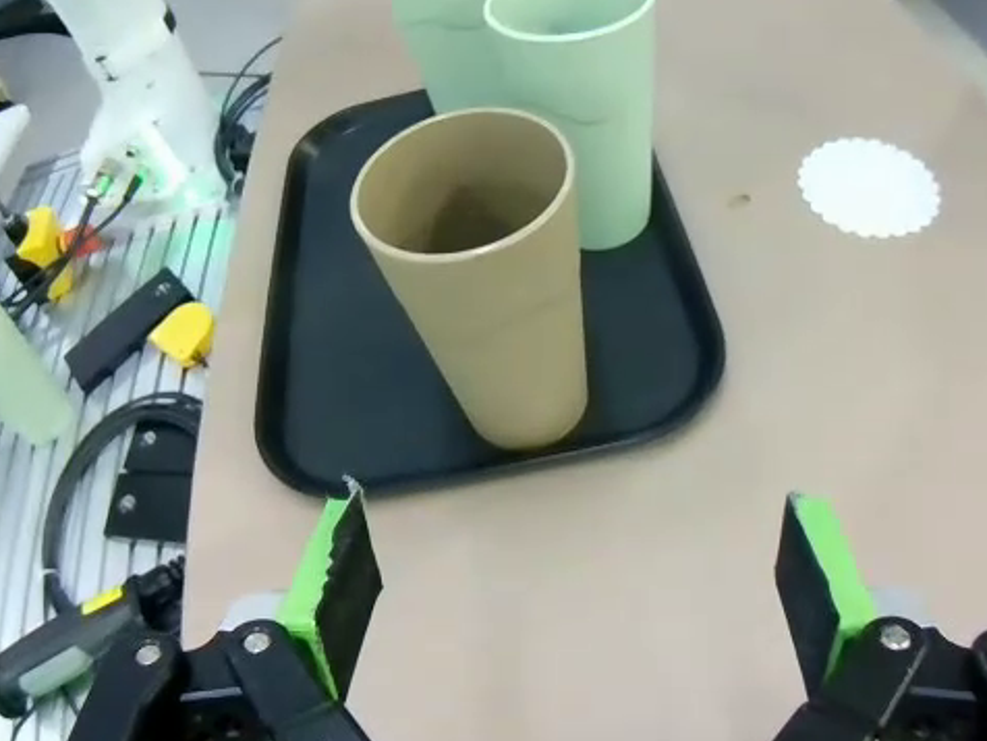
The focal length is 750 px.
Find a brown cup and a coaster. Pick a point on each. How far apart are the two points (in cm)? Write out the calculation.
Brown cup: pixel (473, 275), depth ≈ 25.7 cm
Coaster: pixel (869, 187), depth ≈ 46.6 cm
Gap in the image plane ≈ 24.4 cm
Depth gap = 46.6 − 25.7 = 20.9 cm
Total distance = √(gap in the image plane² + depth gap²) = √(24.4² + 20.9²) = 32.1 cm
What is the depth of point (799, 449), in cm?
36.2
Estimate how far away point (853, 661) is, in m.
0.09
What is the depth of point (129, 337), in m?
0.65
